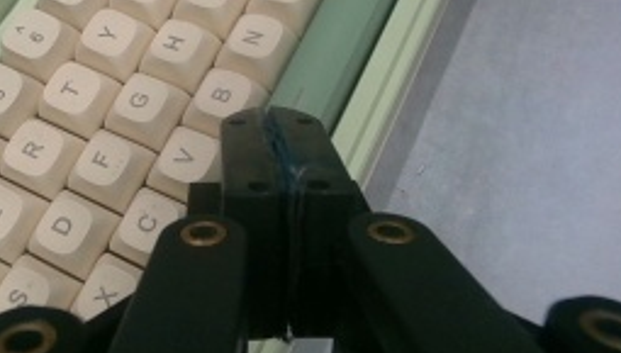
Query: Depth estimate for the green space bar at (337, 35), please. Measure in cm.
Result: Its depth is about 14.1 cm.
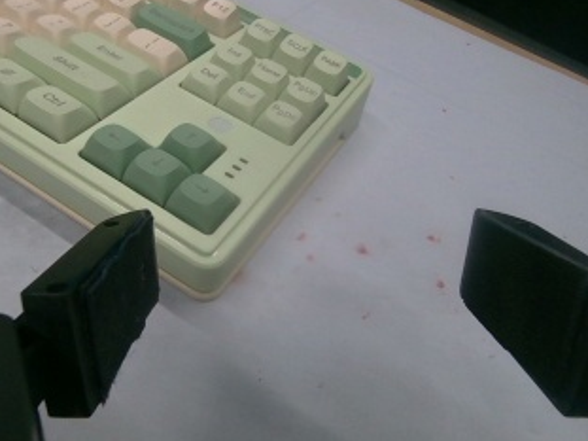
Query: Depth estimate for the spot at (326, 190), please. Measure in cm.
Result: Its depth is about 20.0 cm.
